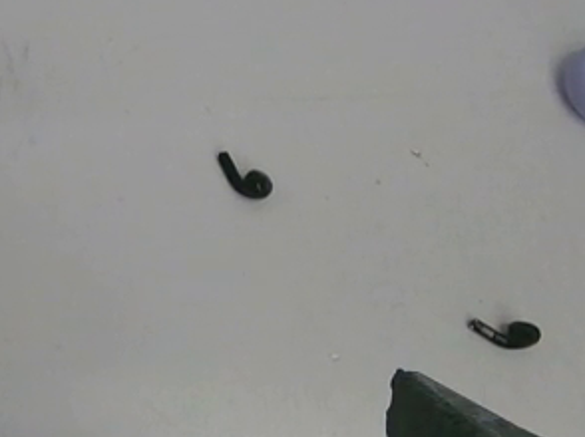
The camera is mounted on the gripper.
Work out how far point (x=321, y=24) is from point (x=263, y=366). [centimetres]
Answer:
approximately 19.4 cm
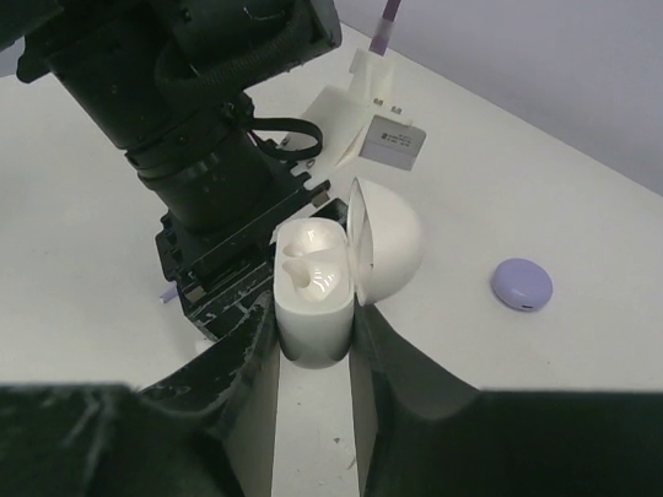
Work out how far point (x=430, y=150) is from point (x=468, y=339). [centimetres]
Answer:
approximately 25.4 cm
